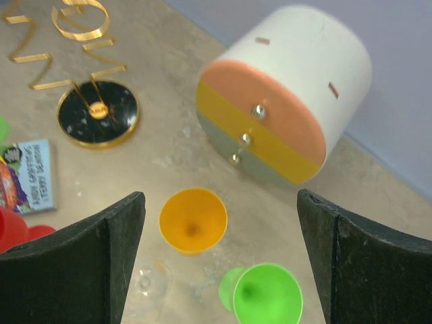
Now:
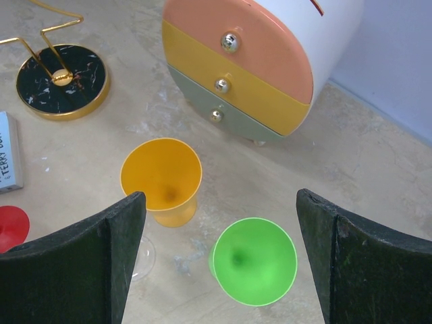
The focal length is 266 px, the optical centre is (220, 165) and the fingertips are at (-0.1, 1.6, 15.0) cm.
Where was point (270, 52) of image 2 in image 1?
[292, 125]
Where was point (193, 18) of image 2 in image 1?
[229, 87]
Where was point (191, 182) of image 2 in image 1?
[212, 223]
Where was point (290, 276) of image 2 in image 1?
[297, 315]
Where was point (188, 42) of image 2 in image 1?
[221, 101]
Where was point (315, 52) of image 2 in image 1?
[329, 128]
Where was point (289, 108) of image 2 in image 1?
[303, 165]
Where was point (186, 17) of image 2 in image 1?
[222, 84]
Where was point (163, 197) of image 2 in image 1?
[184, 231]
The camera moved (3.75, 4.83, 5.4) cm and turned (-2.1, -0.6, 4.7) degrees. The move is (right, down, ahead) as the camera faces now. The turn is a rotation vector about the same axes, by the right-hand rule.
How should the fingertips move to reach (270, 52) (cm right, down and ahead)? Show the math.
Same point in image 1: (292, 125)
Lens distortion: small
Without the rotation = (292, 125) rotated by (2.1, 0.6, -4.7) degrees = (292, 109)
Parallax in y = 109 − 52 = 57 px
Pixels from centre = 109 − 165 = -56 px
Depth = (focal length × move down − pixels from centre × move ahead) / parallax = (266 × 4.83 − (-56) × 5.4) / 57 = (1284.78 − (-302.4)) / 57 = 1587.18 / 57 = 27.8 cm
Right of the camera = (x − centre x) × depth / focal length = (270 − 220) × 27.8 / 266 = 5.2 cm
Down from the camera = (y − centre y) × depth / focal length = (52 − 165) × 27.8 / 266 = -11.8 cm
Offset = (right, down, depth) − fingertips = (5.2, -11.8, 27.8) − (-0.1, 1.6, 15.0) = (5.3, -13.4, 12.8) cm
Would closing now pinch that exact spot? no
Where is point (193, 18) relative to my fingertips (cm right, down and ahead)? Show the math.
Same point in image 1: (229, 87)
Lens distortion: small
Without the rotation = (229, 87) rotated by (2.1, 0.6, -4.7) degrees = (225, 76)
Parallax in y = 76 − 18 = 58 px
Pixels from centre = 76 − 165 = -89 px
Depth = (focal length × move down − pixels from centre × move ahead) / parallax = (266 × 4.83 − (-89) × 5.4) / 58 = (1284.78 − (-480.6)) / 58 = 1765.38 / 58 = 30.4 cm
Right of the camera ≈ -3.1 cm
Down from the camera ≈ -17.0 cm
Offset = (right, down, depth) − fingertips = (-3.1, -17.0, 30.4) − (-0.1, 1.6, 15.0) = (-3.0, -18.6, 15.4) cm
Would closing now pinch that exact spot? no
